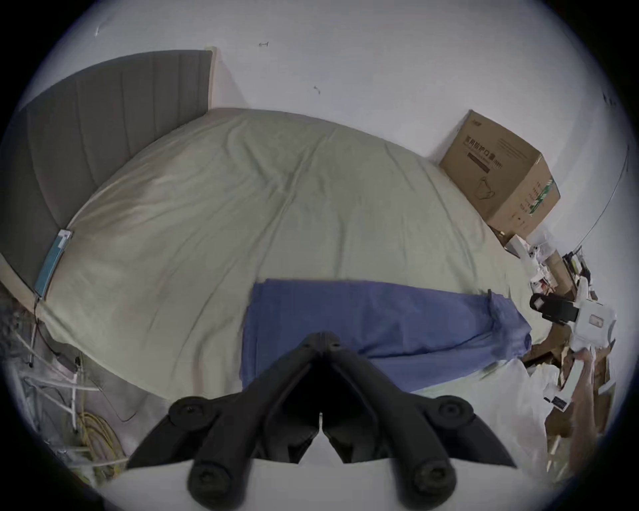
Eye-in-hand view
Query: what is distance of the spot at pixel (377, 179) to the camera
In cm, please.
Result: Approx. 52.4 centimetres
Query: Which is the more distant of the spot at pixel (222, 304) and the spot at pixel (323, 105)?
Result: The spot at pixel (323, 105)
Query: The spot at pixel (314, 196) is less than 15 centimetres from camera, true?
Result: Nope
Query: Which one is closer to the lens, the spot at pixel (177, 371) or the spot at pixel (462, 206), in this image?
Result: The spot at pixel (177, 371)
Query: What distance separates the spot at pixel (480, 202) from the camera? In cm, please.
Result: Approx. 73.9 centimetres
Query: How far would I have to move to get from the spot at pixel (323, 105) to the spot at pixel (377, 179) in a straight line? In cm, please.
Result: Approx. 66.9 centimetres
